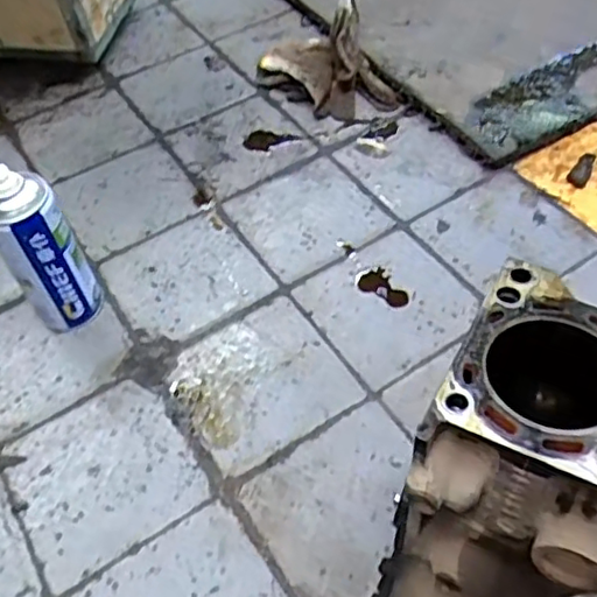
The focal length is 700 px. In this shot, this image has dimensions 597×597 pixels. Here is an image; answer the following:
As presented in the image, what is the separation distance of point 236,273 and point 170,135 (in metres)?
0.266

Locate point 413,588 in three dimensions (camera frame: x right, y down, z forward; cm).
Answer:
(7.4, 18.7, 45.4)

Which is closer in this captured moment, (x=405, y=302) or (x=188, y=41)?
(x=405, y=302)

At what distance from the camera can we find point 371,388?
648 millimetres

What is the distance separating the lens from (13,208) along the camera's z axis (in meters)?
0.605

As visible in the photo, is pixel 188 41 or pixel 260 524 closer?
pixel 260 524

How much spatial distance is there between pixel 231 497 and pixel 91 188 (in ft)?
1.451

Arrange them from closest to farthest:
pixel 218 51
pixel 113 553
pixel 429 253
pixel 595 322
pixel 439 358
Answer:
pixel 595 322 < pixel 113 553 < pixel 439 358 < pixel 429 253 < pixel 218 51

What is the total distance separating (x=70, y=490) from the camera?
2.004 ft

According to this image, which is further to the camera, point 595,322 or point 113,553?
point 113,553

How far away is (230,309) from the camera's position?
0.715 m

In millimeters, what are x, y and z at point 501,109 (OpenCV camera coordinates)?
(257, -239, 863)

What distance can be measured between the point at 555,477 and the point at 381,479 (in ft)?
0.914

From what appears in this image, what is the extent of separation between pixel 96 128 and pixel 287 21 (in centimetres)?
33.7

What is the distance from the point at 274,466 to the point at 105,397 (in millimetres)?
180

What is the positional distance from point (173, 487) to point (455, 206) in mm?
431

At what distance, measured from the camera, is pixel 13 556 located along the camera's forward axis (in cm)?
58.0

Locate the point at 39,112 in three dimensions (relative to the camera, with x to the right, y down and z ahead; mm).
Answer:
(-353, -254, 953)

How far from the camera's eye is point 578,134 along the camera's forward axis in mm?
833

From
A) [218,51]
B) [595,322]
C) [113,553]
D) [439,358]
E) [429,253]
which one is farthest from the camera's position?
[218,51]

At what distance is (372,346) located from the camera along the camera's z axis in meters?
0.674

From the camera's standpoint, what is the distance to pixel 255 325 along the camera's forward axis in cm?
70.6

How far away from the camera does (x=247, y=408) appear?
2.117ft
